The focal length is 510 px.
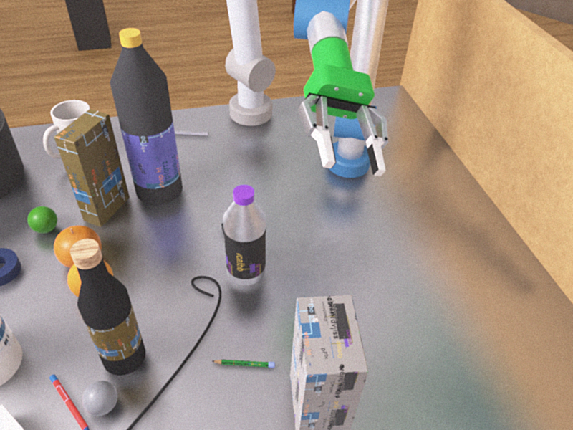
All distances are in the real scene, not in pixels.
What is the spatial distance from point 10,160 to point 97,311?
0.487 meters

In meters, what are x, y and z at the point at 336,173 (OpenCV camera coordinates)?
(0.101, -0.082, 1.012)

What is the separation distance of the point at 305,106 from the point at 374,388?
0.394m

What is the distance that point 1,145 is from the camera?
2.947ft

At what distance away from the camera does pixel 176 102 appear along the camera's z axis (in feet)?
8.423

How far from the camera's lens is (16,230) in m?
0.883

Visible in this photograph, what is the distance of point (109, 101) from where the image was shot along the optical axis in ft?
8.381

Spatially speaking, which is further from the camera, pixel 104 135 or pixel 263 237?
pixel 104 135

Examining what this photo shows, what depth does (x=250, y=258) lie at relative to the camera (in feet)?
2.532

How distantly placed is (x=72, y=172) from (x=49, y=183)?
0.623 feet

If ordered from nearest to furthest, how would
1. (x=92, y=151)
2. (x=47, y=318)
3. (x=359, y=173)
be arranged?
1. (x=47, y=318)
2. (x=92, y=151)
3. (x=359, y=173)

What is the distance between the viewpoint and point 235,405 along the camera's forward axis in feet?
2.220

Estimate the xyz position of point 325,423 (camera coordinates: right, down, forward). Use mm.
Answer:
(46, 247, 600)

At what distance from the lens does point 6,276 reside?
31.31 inches

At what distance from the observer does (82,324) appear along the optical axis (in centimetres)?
75.6

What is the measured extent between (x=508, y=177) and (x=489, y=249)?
142 millimetres

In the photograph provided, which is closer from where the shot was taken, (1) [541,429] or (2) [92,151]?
(1) [541,429]

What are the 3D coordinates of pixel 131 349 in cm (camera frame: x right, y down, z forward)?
(-20.6, 17.8, 67.2)

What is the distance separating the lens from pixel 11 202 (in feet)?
3.053

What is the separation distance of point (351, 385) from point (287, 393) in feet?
0.592

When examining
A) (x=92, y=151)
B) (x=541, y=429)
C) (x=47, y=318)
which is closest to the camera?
(x=541, y=429)

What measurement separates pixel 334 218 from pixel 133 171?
1.212ft

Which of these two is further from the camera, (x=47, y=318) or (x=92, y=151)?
(x=92, y=151)
